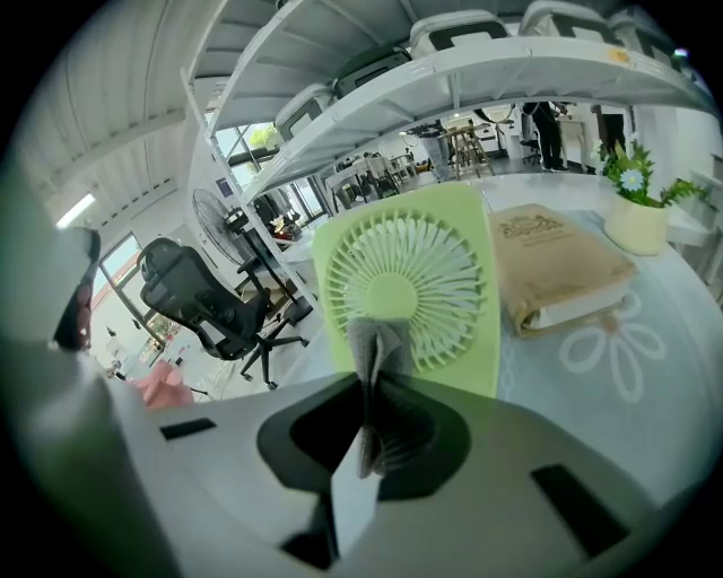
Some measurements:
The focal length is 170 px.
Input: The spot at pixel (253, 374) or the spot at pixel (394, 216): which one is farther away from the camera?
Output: spot at pixel (253, 374)
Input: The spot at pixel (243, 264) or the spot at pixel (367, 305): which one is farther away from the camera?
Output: spot at pixel (243, 264)
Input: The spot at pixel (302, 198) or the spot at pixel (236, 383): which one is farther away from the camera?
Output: spot at pixel (302, 198)
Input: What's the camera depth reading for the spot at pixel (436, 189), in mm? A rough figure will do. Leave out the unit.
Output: 89
